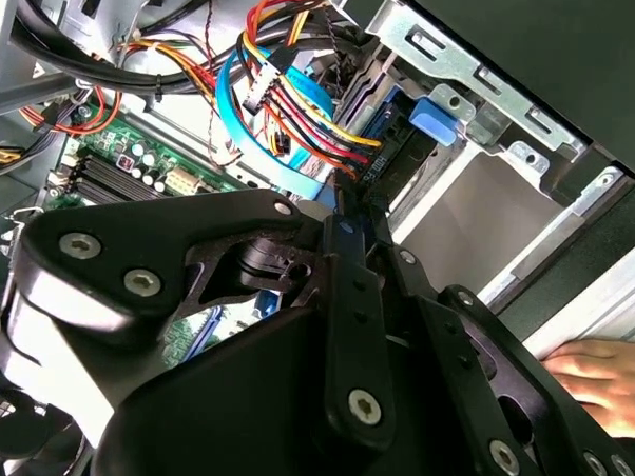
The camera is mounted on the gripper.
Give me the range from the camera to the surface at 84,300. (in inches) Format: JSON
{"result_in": 2.6}
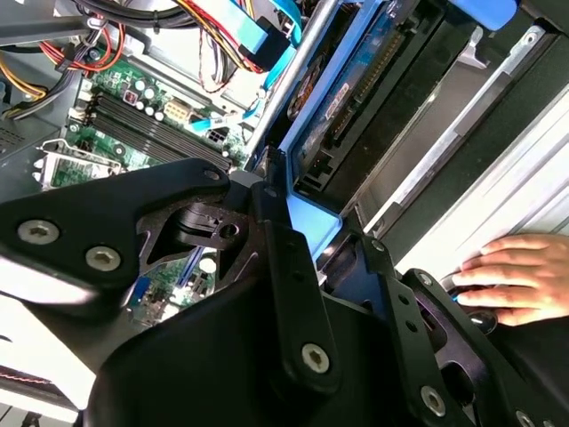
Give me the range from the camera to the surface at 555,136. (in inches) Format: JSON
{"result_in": 13.0}
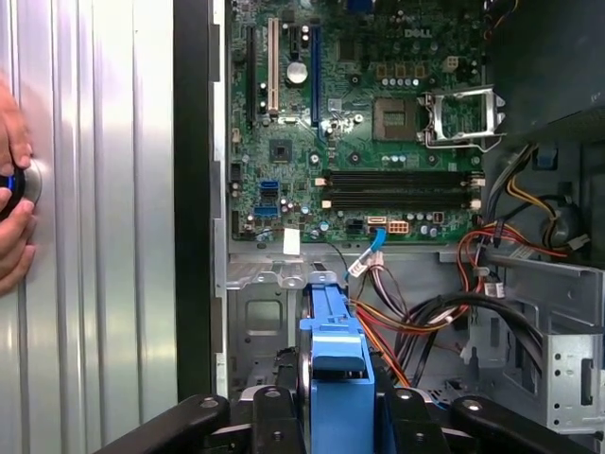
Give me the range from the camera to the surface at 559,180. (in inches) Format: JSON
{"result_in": 14.8}
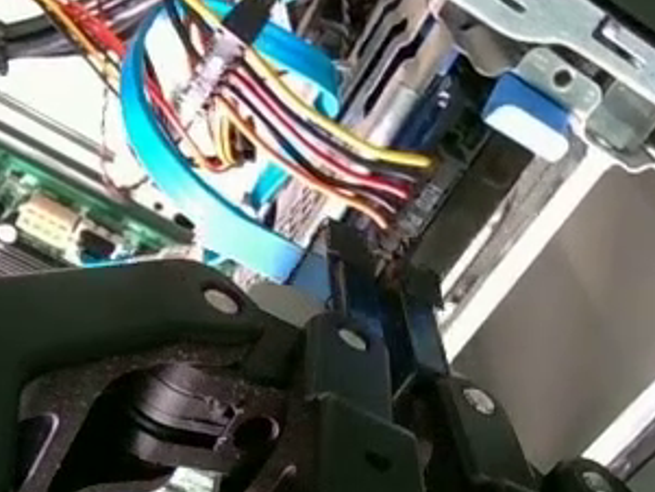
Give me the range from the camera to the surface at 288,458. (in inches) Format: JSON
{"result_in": 3.8}
